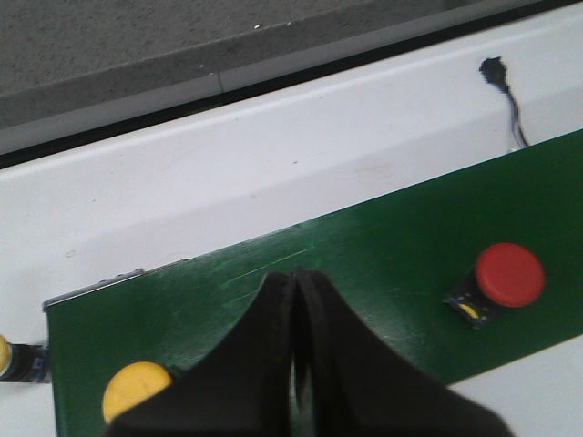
Query: I want the one farther from the camera, pixel (351,389) or pixel (195,259). Tell me briefly.
Result: Probably pixel (195,259).
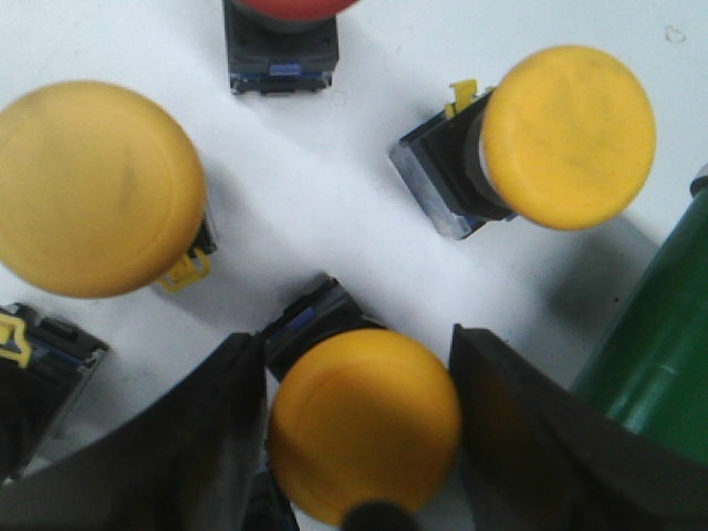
Query: I want the one farther from the camera, pixel (476,388) or pixel (697,480). Tell me briefly.
Result: Probably pixel (476,388).
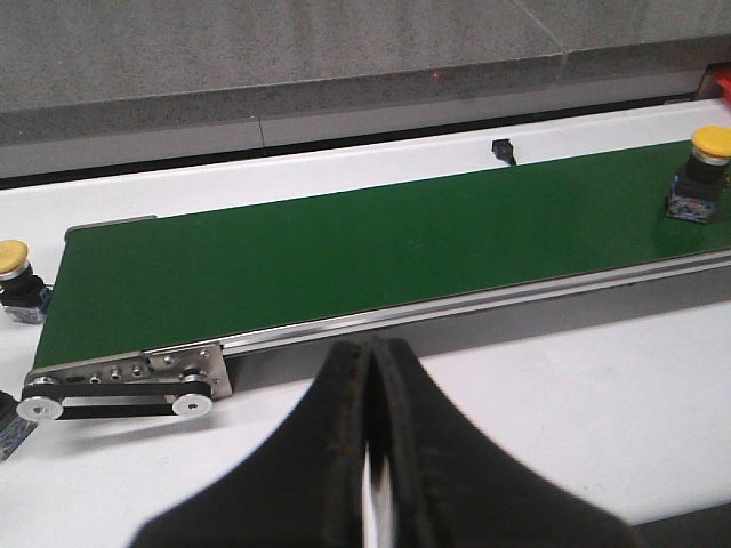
Query: I want the one farther from the camera, pixel (259,308) or pixel (21,35). Tell me briefly.
Result: Probably pixel (21,35).
